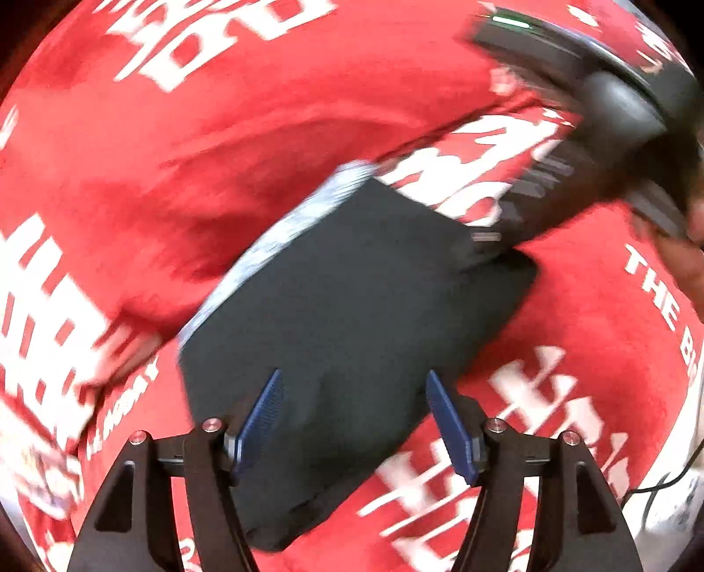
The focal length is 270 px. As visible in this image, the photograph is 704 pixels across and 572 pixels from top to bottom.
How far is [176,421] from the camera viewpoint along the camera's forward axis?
0.250 metres

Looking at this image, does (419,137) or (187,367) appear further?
(419,137)

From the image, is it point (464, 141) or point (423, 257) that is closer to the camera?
point (423, 257)

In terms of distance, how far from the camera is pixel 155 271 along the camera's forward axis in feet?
0.887

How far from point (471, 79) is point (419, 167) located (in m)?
0.207

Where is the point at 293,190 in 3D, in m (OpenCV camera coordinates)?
(-0.074, -0.128, 0.302)

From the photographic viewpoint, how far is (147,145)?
0.186 metres

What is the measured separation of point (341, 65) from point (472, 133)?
0.233m

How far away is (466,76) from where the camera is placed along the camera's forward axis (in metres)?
0.295

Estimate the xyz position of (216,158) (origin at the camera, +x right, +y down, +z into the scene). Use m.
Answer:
(-0.143, -0.144, 0.227)

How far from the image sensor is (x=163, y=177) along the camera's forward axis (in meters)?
0.212

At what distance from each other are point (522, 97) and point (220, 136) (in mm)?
554

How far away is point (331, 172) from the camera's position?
31.1 centimetres

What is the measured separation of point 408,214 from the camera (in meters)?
0.234

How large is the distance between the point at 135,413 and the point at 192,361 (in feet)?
0.683

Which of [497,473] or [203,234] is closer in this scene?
[497,473]

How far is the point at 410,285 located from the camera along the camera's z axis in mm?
195
